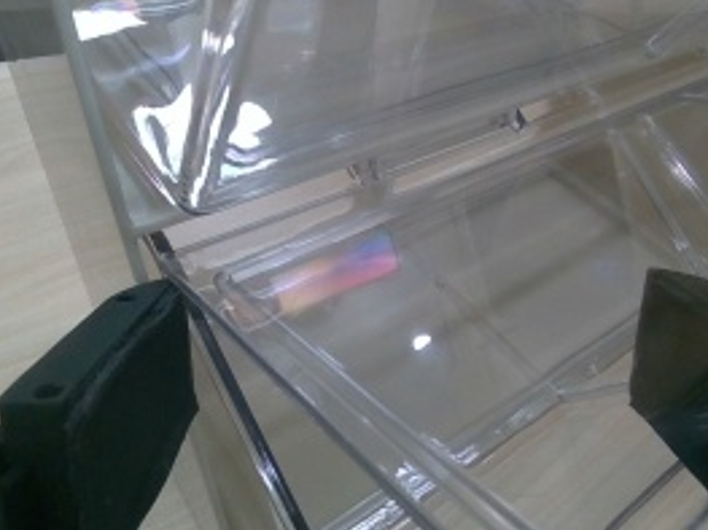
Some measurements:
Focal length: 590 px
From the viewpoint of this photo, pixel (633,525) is 8 inches away.
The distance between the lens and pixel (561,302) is 11 inches.
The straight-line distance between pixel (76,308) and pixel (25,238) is 2 inches.
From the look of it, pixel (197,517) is 7 inches from the camera.
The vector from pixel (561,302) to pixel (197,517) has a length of 7 inches.
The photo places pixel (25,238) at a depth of 10 inches.
